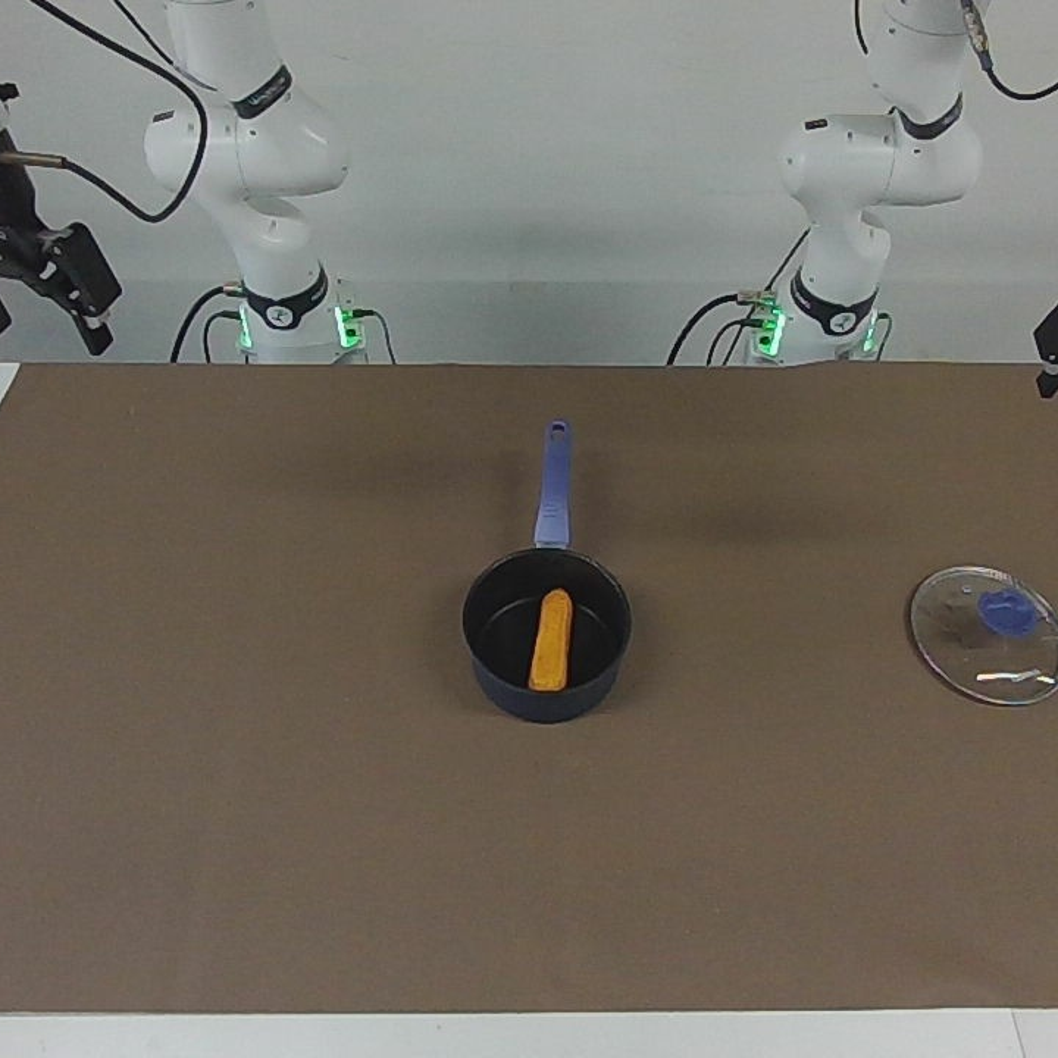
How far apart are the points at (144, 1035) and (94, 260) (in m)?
0.632
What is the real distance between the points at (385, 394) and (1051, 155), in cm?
137.1
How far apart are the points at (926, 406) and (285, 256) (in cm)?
88.6
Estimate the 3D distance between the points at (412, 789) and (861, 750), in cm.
45.7
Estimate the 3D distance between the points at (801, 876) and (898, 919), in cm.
9.1
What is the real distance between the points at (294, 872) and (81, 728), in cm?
27.9
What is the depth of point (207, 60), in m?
1.014
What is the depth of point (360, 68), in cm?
155.0
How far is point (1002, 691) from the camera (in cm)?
95.6
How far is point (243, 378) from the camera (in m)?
1.224
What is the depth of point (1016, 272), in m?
1.919
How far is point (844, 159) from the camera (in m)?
1.113
